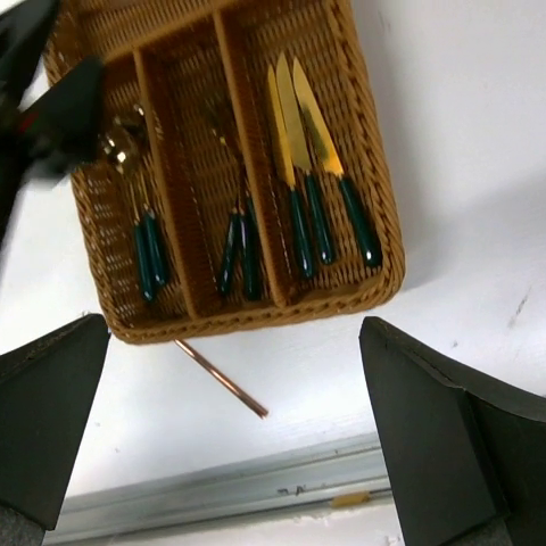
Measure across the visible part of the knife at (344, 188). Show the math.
Physical size ≈ 18.9 cm
Edges: (293, 69), (378, 266)
Size in pixels = √((378 - 293)² + (266 - 69)²) = 215 px
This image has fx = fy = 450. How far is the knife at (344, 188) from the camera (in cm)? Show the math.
Depth = focal length × physical size / size in pixels = 450 × 18.9 / 215 = 39.6 cm
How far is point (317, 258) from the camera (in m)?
0.407
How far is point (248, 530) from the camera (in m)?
0.479
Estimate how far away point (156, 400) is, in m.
0.513
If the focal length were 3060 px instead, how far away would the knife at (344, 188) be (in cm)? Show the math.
Depth = focal length × physical size / size in pixels = 3060 × 18.9 / 215 = 269.0 cm
